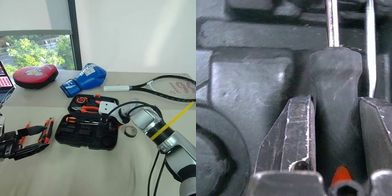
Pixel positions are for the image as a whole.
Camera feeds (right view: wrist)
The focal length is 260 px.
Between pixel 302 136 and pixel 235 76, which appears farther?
pixel 235 76

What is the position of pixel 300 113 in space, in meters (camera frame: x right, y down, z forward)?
(0.002, 0.005, 0.079)

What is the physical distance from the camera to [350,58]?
0.09 m

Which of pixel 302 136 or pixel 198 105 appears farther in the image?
pixel 198 105

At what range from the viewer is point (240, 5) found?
106mm

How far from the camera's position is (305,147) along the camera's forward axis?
63mm

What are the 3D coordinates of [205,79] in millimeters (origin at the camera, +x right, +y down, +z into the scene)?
(-34, -7, 103)

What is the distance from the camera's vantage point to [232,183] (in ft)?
0.33

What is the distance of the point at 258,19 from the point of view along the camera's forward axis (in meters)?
0.11

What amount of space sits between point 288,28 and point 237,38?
2.3 cm

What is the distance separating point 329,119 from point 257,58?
0.128 feet

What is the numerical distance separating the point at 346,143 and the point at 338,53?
31 millimetres

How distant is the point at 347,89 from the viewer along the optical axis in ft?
0.30

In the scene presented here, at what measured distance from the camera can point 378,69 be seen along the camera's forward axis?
0.12 metres

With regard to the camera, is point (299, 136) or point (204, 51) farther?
point (204, 51)

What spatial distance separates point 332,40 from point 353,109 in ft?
0.11

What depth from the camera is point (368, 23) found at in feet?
0.38

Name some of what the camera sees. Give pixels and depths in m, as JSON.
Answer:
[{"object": "slim screwdriver", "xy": [336, 78], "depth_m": 0.092}]
